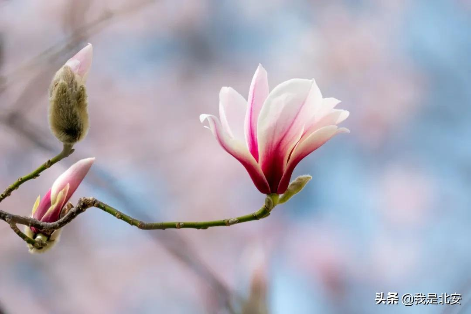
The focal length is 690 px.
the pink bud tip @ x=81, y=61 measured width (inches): 0.4
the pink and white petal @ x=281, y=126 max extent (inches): 2.1
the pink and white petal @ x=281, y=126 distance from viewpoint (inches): 12.5
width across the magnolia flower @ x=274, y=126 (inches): 2.4
